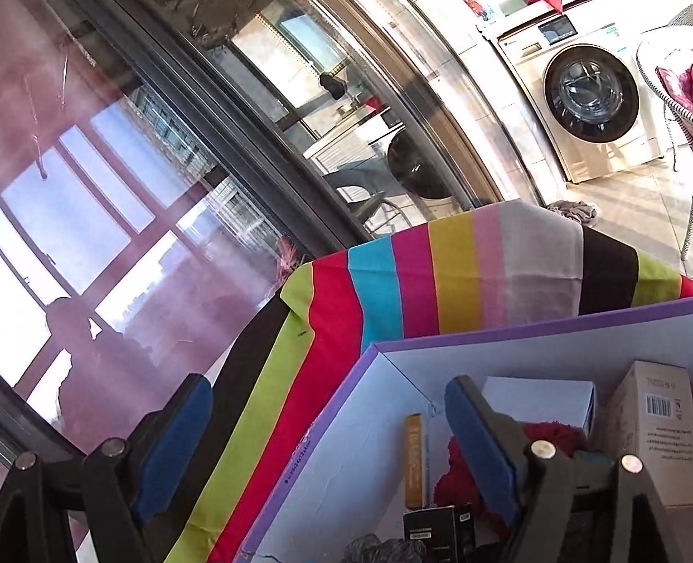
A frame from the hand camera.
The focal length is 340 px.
Of the spot at (266, 160) and the spot at (289, 389), the camera is closer to the spot at (289, 389).
Looking at the spot at (300, 393) and the spot at (578, 85), what sits nearer the lens is the spot at (300, 393).
The distance from the camera to the spot at (527, 145) is 129.6 cm.
Along the camera's viewing axis, the spot at (202, 174) is 52.0 cm out.
Measured from the camera, the spot at (517, 338) is 20.1 cm away.
